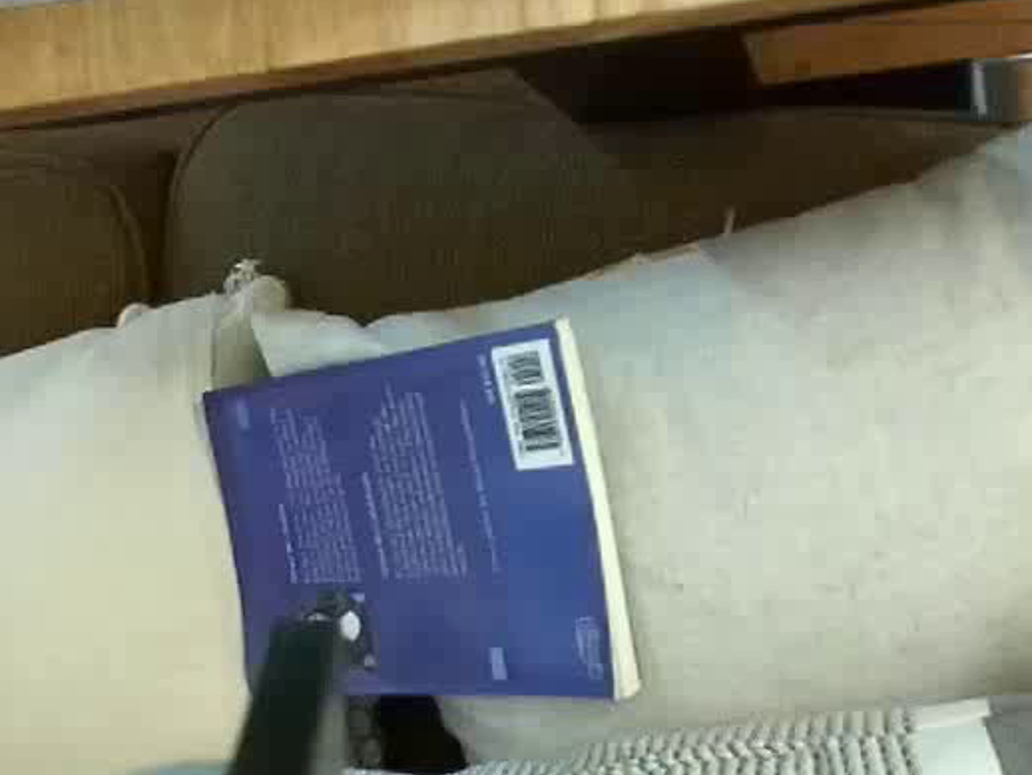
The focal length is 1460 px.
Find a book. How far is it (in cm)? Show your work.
Location: (405, 463)
Endpoints: (388, 355), (448, 694)
Apparent span = √((448 - 388)² + (694 - 355)²) = 344 px
Real span ≈ 15.5 cm
Depth = focal length · real span / apparent span = 1460 · 15.5 / 344 = 65.8 cm
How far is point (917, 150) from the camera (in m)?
0.705
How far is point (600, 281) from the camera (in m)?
0.663
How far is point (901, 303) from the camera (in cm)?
58.1
